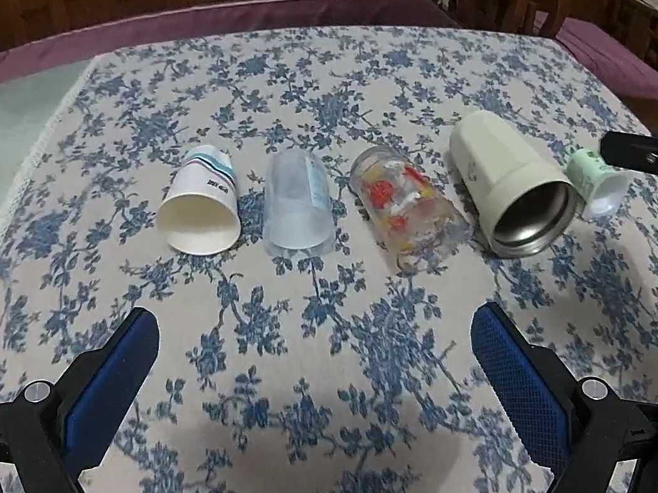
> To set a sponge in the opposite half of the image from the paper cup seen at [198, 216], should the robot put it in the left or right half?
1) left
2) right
2
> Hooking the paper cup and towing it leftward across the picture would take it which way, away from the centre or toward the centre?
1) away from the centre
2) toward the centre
1
